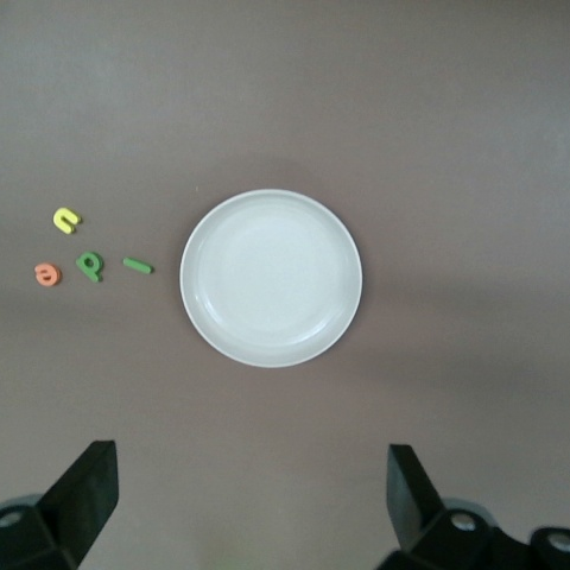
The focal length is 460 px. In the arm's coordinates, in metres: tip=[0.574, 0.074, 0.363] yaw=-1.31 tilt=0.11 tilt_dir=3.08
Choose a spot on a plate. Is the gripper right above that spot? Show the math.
Plate: pixel (272, 273)
Going straight down, the gripper lands at: (285, 268)
Offset right in the picture ≈ -0.015 m
Offset up in the picture ≈ -0.006 m
Picture right, in the arm's axes = (cos(yaw), sin(yaw)) = (cos(-1.31), sin(-1.31)) = (0.258, -0.966)
Picture up, in the arm's axes = (-sin(yaw), cos(yaw)) = (0.966, 0.258)
Move = offset right × picture right + offset up × picture up = -0.015 × (0.258, -0.966) + (-0.006) × (0.966, 0.258) = (-0.010, 0.013) m
New position = tip + move = (0.574, 0.074) + (-0.010, 0.013) = (0.564, 0.087) m
Length of the move = √((-0.010)² + 0.013²) = 0.016 m
Lined up (within 0.02 m)? 0.016 < 0.02, so yes
